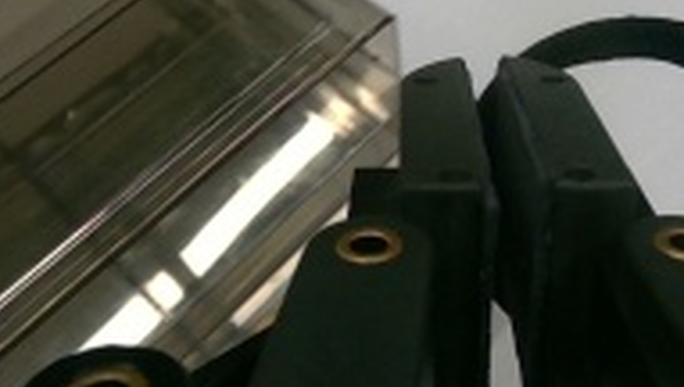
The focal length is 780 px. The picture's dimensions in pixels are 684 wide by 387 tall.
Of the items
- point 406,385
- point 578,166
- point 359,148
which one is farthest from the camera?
point 359,148

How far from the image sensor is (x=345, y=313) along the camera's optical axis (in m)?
0.068

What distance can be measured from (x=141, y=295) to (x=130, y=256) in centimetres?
1.5

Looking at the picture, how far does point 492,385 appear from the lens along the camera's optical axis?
9.67 inches

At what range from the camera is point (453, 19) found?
1.052 feet

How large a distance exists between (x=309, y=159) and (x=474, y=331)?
117 mm

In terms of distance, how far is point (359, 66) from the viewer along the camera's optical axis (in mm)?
187

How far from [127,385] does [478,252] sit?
0.038 metres

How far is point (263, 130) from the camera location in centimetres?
17.9

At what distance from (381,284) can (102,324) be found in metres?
0.123

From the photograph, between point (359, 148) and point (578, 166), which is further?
point (359, 148)

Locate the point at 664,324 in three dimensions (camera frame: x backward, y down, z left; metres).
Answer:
(-0.065, 0.011, -0.028)

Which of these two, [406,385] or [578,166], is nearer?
[406,385]

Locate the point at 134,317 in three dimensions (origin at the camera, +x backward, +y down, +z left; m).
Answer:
(-0.187, 0.028, 0.047)

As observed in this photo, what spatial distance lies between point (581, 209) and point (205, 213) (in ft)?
0.383

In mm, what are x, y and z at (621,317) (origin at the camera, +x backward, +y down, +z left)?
(-77, 13, -28)

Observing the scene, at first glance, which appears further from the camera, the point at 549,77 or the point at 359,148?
the point at 359,148

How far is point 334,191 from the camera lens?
0.711 ft

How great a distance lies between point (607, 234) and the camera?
8.0cm

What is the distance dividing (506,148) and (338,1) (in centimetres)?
10.2

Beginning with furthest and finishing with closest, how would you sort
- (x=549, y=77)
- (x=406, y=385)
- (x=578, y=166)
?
1. (x=549, y=77)
2. (x=578, y=166)
3. (x=406, y=385)

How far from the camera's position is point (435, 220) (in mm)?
84

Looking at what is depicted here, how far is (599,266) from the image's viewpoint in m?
0.081
